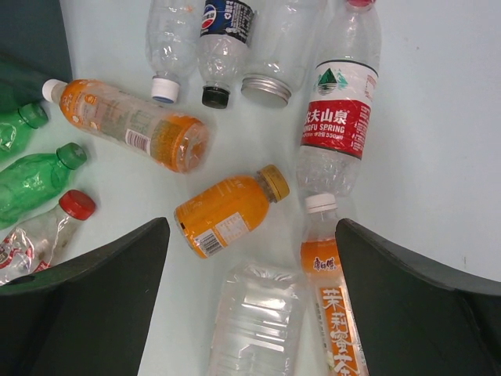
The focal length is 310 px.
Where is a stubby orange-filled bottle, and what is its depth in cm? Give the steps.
Location: (232, 207)
Edges: (185, 237), (283, 177)
Apparent span = √((283 - 185)² + (237 - 177)²) = 115 px
True span ≈ 11.6 cm
Distance from the camera = focal length · true span / apparent span = 310 · 11.6 / 115 = 31.3 cm
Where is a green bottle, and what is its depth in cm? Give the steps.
Location: (35, 178)
Edges: (21, 158), (48, 199)
Apparent span = √((48 - 21)² + (199 - 158)²) = 49 px
True span ≈ 5.7 cm
Distance from the camera = focal length · true span / apparent span = 310 · 5.7 / 49 = 36.1 cm
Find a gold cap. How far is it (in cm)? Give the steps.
Location: (270, 172)
Edges: (266, 166), (285, 196)
Apparent span = √((285 - 266)² + (196 - 166)²) = 36 px
True span ≈ 3.8 cm
Distance from the camera = focal length · true span / apparent span = 310 · 3.8 / 36 = 32.7 cm
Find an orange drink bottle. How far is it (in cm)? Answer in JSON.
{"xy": [321, 262], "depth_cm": 28.1}
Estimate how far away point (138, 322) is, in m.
0.111
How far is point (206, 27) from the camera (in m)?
0.331
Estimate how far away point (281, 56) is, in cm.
31.9
